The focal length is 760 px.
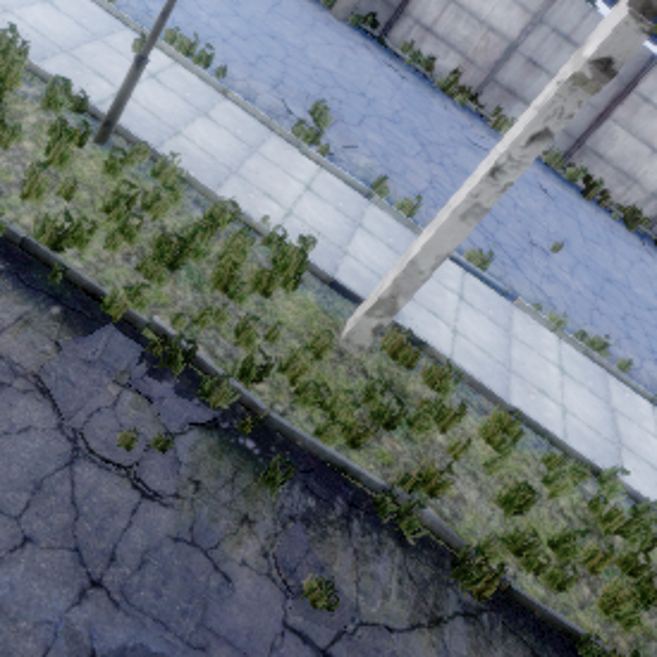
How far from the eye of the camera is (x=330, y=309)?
392 inches

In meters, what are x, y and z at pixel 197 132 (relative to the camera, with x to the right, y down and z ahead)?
(-1.97, -2.97, 11.10)

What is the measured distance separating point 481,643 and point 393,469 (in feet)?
6.07

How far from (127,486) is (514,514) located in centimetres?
476

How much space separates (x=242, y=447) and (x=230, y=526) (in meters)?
0.89

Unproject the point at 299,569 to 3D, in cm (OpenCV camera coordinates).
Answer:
(-26, 204, 686)

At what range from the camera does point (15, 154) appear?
331 inches

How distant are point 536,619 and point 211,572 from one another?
3718mm

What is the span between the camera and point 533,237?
16.0m

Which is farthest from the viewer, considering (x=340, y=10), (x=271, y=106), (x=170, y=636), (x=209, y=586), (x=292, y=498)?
(x=340, y=10)

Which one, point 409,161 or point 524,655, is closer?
point 524,655

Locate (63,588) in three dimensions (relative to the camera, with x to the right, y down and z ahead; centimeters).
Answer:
(-190, 182, 559)

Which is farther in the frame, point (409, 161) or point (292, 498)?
point (409, 161)

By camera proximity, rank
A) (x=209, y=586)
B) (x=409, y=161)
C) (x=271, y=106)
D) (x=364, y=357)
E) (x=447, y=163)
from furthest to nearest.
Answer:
(x=447, y=163), (x=409, y=161), (x=271, y=106), (x=364, y=357), (x=209, y=586)

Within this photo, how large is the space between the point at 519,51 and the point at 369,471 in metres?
15.3

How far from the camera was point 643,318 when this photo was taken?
648 inches

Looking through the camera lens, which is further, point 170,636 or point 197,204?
point 197,204

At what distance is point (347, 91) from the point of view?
1597 centimetres

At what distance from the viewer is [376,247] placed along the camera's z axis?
38.8 ft

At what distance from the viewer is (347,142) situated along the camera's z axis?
1394 centimetres

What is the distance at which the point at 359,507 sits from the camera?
786cm

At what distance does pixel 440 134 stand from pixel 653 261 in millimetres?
6790

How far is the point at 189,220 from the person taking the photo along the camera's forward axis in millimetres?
9481
